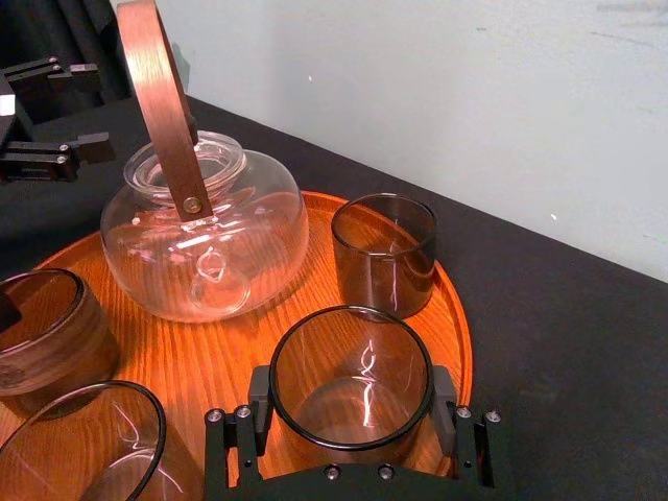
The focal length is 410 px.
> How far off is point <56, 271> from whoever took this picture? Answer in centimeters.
24.9 cm.
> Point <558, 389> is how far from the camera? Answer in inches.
8.9 in.
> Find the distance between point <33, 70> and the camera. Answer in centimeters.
29.8 cm.
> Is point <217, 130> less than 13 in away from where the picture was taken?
Nope.
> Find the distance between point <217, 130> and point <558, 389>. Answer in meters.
0.530 m.
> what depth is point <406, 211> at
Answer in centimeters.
27.7 cm.
